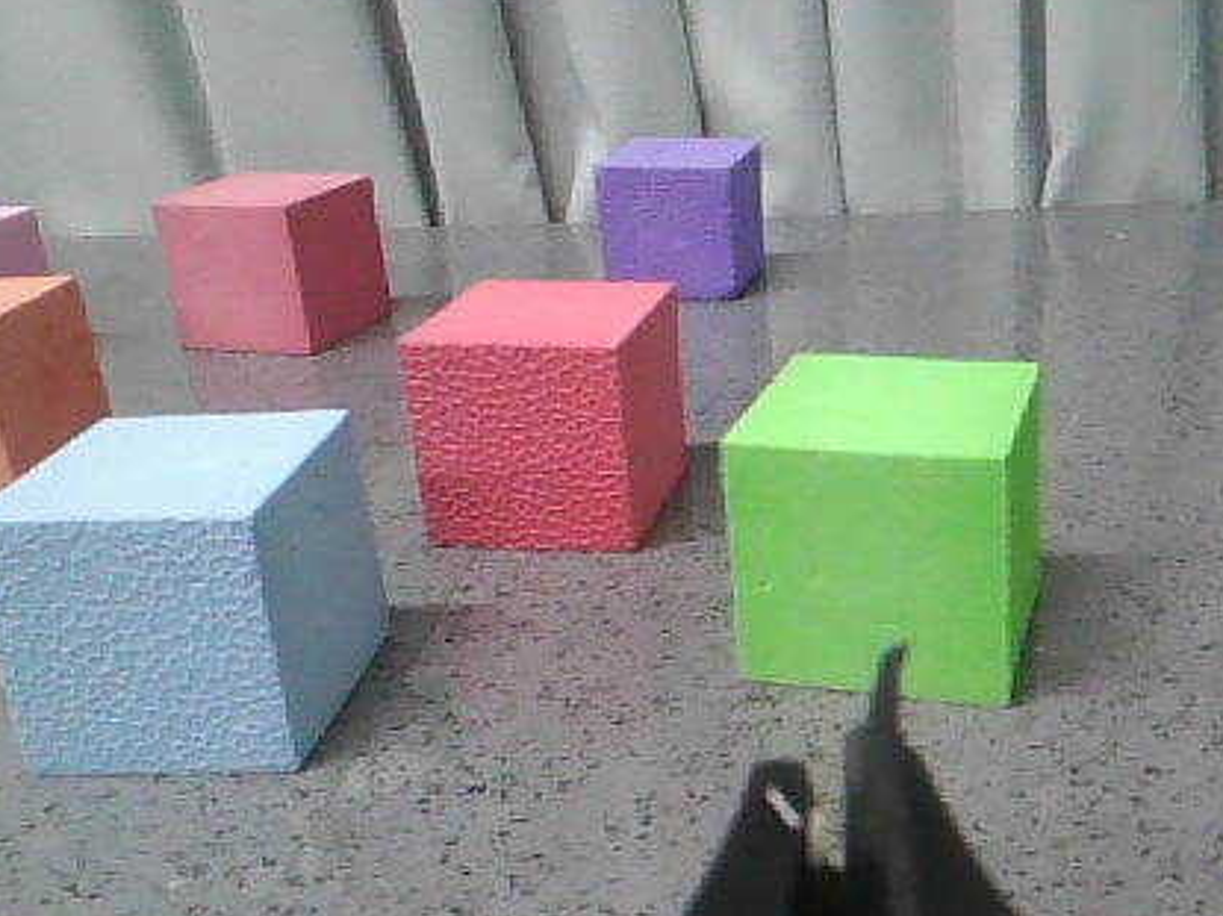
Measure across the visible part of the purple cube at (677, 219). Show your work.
Real span: about 7.2 cm
Opposite edges: (599, 219), (761, 219)
Span in the image = 761 - 599 = 162 px
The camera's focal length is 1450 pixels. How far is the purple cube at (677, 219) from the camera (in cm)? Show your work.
Distance from the camera = focal length * real span / span in the image = 1450 * 7.2 / 162 = 64.4 cm
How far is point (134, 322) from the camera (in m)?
0.630
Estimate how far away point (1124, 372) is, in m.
0.517
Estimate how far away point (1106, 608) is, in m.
0.355
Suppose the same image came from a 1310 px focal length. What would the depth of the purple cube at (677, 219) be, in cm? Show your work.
Distance from the camera = focal length * real span / span in the image = 1310 * 7.2 / 162 = 58.2 cm
